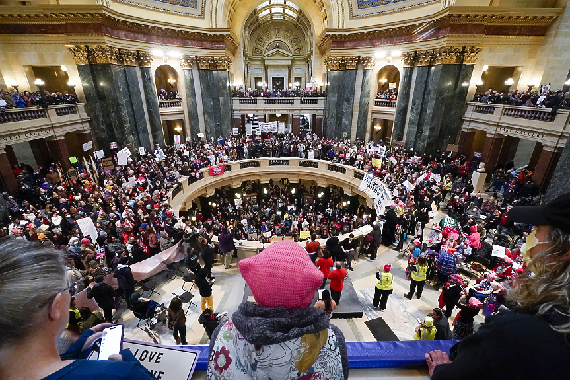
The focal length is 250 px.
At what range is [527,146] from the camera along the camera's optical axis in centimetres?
1753

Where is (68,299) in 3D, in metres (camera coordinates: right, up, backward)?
(-1.04, -0.52, -1.20)

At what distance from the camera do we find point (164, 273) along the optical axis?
8.24 m

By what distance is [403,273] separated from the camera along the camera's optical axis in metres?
8.40

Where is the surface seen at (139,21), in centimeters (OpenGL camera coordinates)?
(-1057, 1219, -1814)

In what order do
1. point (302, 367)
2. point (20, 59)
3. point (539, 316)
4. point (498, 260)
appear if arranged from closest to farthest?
point (539, 316)
point (302, 367)
point (498, 260)
point (20, 59)

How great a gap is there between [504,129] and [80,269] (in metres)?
21.4

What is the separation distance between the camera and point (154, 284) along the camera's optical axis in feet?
25.3

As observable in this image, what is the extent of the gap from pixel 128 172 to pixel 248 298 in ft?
39.5

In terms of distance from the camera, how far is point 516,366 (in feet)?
3.55

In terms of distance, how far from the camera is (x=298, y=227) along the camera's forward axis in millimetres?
14953

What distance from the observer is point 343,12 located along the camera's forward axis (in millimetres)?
21703

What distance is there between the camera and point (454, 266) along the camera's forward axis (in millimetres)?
6766

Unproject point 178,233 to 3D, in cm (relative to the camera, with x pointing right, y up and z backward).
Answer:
(-371, -152, -875)

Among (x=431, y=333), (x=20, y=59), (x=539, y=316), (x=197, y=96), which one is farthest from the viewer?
(x=197, y=96)

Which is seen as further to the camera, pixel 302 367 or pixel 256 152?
pixel 256 152

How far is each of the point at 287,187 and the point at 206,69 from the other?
511 inches

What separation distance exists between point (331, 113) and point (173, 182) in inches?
617

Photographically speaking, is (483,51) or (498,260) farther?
(483,51)

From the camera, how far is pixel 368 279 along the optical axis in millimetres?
8141

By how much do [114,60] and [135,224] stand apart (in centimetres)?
1369

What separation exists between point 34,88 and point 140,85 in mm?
7129
